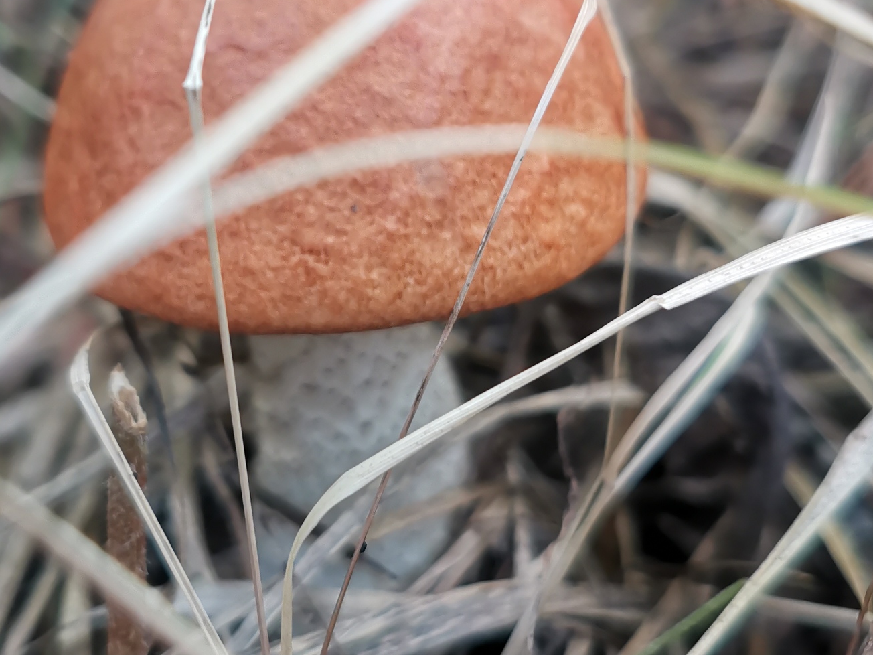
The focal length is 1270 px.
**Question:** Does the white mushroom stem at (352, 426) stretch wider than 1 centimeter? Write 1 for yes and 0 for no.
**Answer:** 1

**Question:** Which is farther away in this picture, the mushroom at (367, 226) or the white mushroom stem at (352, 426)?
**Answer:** the white mushroom stem

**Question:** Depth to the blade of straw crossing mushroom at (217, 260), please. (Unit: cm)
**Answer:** 11.5 centimeters

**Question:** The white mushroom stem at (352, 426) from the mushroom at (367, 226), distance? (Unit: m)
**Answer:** 0.045 meters

